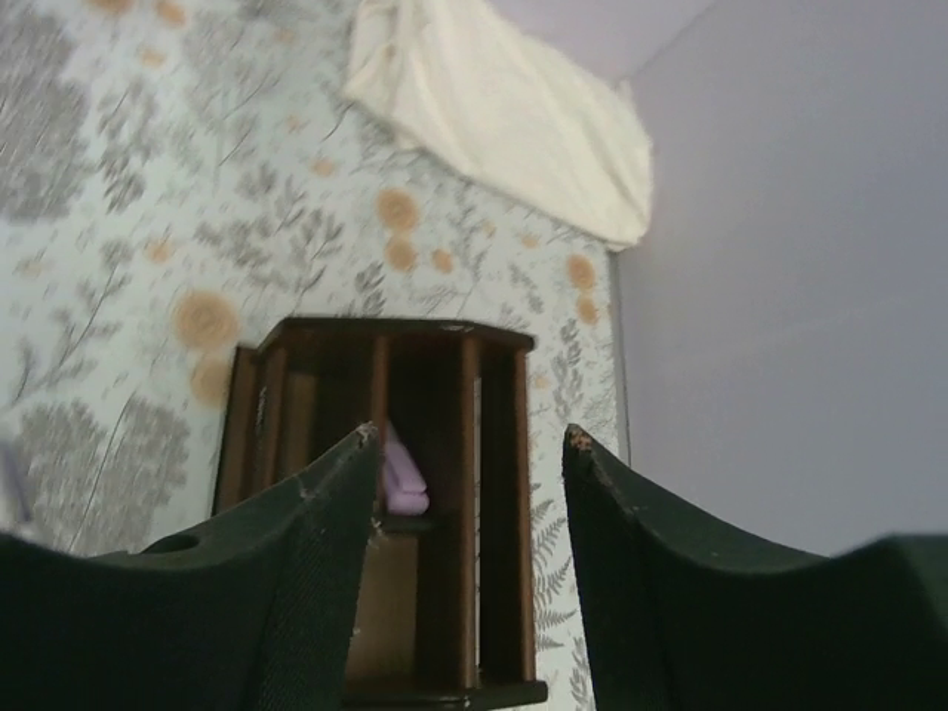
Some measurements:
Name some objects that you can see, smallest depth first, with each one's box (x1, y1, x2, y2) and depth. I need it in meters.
1. dark brown wooden box: [215, 317, 547, 710]; 0.280 m
2. pale purple object: [384, 422, 430, 515]; 0.297 m
3. white cloth: [344, 0, 653, 250]; 0.529 m

